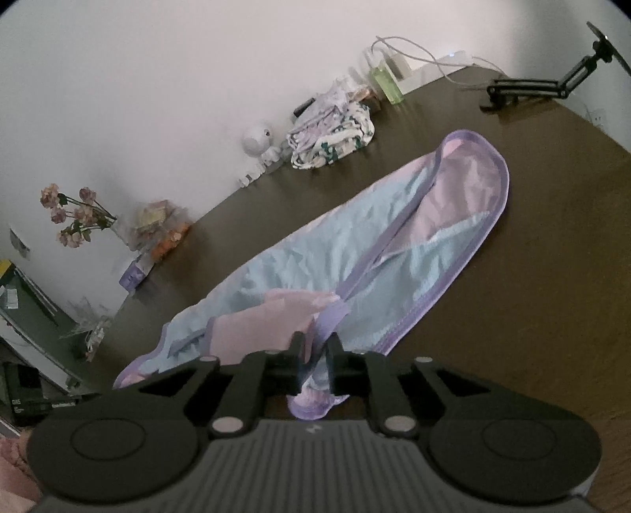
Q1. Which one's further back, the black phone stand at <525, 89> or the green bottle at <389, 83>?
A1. The green bottle.

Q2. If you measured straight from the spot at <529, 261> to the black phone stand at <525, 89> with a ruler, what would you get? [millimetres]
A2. 278 millimetres.

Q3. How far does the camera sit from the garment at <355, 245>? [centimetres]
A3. 22.5 centimetres.

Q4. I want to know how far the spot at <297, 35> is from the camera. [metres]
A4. 0.529 metres.

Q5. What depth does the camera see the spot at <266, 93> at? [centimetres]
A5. 65.2 centimetres.

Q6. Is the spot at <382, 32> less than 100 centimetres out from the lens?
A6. Yep.

